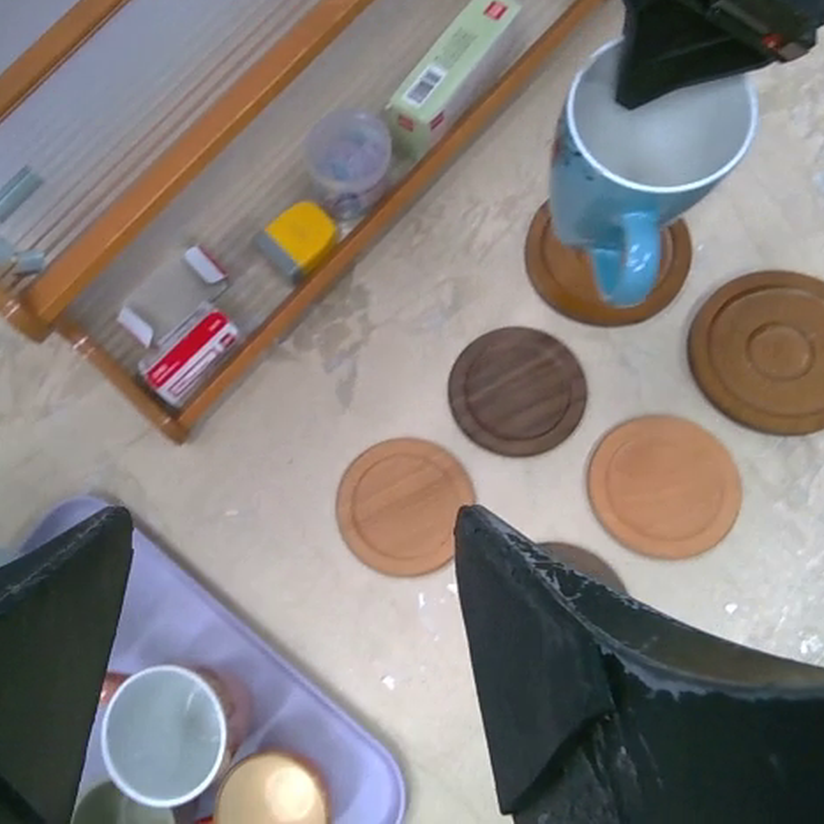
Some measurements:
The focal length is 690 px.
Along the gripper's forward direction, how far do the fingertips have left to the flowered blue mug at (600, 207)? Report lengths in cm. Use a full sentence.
Looking down the gripper's axis, the fingertips are behind the flowered blue mug at (600, 207) by 20.2cm.
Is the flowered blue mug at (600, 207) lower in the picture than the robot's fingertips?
No.
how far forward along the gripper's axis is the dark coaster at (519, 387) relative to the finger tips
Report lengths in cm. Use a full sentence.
The axial distance from the jaws to the dark coaster at (519, 387) is 23.7cm.
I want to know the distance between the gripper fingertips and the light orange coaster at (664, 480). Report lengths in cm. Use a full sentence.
The separation between the fingertips and the light orange coaster at (664, 480) measures 35.6cm.
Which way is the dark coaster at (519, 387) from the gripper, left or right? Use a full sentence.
To reach the dark coaster at (519, 387), the hand has to go right.
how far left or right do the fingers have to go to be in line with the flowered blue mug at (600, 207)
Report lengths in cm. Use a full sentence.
The side-to-side move that centers the gripper on the flowered blue mug at (600, 207) is 13.6cm to the right.
